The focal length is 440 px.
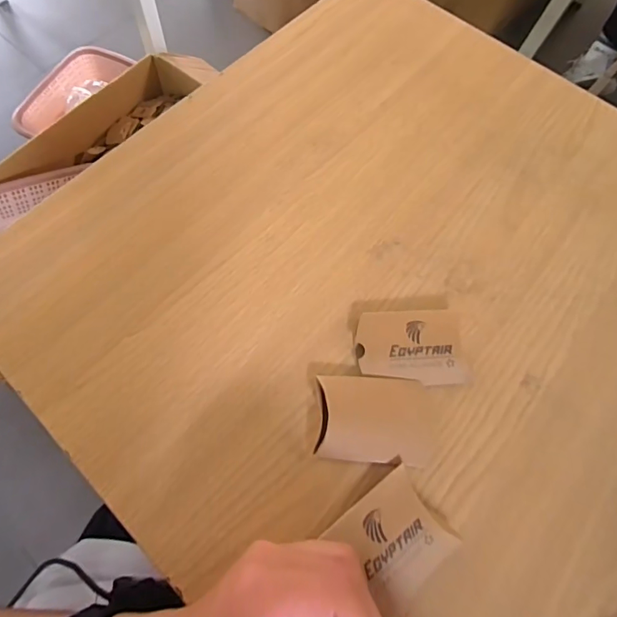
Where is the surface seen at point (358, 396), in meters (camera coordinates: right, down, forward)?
(0.035, 0.062, 0.344)

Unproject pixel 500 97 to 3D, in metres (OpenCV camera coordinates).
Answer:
(0.206, -0.230, 0.461)

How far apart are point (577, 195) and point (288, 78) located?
1.021 ft

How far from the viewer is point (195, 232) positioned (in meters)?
0.382

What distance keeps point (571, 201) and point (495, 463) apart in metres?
0.256

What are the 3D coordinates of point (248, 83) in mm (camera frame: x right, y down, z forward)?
(-65, -240, 433)

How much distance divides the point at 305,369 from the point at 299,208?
0.146 meters

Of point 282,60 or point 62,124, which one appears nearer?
point 282,60

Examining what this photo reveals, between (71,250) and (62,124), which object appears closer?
(71,250)

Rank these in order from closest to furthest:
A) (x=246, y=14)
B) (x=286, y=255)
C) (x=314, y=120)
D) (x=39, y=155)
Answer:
(x=286, y=255)
(x=314, y=120)
(x=39, y=155)
(x=246, y=14)

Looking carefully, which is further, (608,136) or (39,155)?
(39,155)

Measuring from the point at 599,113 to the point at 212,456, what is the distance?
51.2cm

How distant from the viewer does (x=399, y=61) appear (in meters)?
0.465

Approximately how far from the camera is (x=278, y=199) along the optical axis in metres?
0.401

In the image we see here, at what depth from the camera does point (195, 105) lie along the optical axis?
1.379 feet

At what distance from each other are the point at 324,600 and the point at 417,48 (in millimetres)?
510

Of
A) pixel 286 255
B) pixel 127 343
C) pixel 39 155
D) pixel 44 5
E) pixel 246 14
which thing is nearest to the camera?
pixel 127 343

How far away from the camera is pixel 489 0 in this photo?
4.494ft

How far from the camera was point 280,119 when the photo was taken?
42.8 cm

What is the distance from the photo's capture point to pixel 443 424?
1.163ft

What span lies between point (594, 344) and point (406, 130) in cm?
25.4

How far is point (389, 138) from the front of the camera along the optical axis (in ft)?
1.426

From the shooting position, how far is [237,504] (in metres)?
0.325
